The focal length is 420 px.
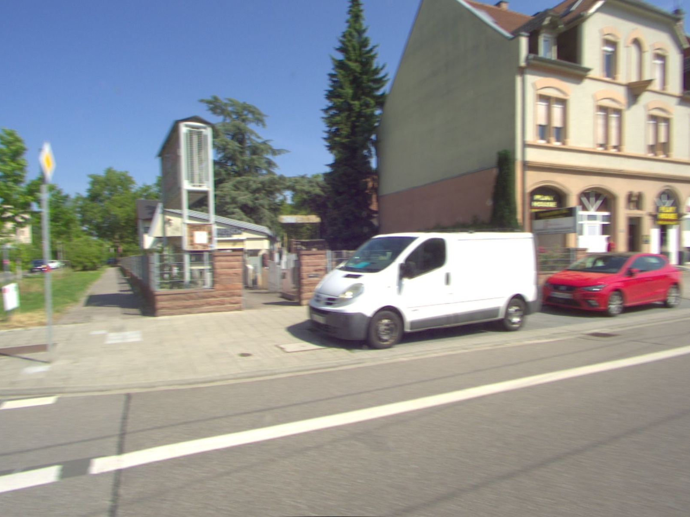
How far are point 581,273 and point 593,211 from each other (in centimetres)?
1273

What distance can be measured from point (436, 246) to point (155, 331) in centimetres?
549

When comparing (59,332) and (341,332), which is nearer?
(341,332)

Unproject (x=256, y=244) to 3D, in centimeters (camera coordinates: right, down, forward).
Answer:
(-540, -83, 2565)

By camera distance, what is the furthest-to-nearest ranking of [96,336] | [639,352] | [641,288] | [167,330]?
[641,288], [167,330], [96,336], [639,352]

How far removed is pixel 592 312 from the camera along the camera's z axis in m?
10.8

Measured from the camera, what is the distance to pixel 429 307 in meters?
7.51

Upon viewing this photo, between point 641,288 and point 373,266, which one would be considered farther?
point 641,288

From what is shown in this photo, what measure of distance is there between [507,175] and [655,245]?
1140 centimetres

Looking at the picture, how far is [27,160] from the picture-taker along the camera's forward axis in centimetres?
1644

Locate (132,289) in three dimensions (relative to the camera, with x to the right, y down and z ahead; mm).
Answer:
(-7990, 1113, 15611)

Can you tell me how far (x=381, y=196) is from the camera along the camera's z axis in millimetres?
29792

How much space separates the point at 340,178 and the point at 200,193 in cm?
1903

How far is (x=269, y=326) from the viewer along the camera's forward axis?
842cm

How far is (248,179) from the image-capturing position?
61.3 metres

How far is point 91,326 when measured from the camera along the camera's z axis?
797 cm

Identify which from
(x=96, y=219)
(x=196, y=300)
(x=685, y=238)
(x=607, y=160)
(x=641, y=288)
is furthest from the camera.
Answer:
(x=96, y=219)

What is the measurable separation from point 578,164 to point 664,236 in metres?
10.5

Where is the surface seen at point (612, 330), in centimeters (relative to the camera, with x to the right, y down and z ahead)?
(536, 140, 868)

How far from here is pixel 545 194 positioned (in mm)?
20199

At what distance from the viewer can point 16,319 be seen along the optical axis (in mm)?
8335

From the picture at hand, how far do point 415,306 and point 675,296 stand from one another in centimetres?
852

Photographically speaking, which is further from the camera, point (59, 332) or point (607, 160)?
point (607, 160)
